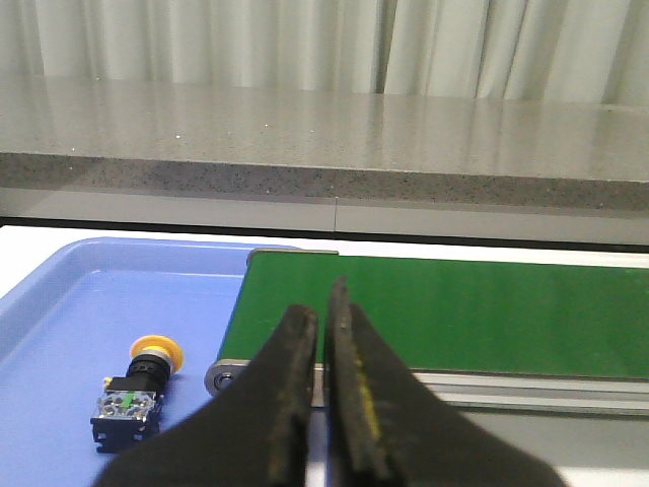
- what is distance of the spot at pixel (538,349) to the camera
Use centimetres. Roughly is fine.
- ~32 centimetres
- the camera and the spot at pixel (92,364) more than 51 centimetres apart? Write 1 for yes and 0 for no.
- 0
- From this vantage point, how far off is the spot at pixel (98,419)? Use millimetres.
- ~308 millimetres
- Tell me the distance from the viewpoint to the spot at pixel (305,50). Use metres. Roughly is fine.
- ~1.14 metres
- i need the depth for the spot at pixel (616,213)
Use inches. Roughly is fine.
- ~24 inches
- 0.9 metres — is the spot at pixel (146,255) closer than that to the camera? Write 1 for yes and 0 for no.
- 1
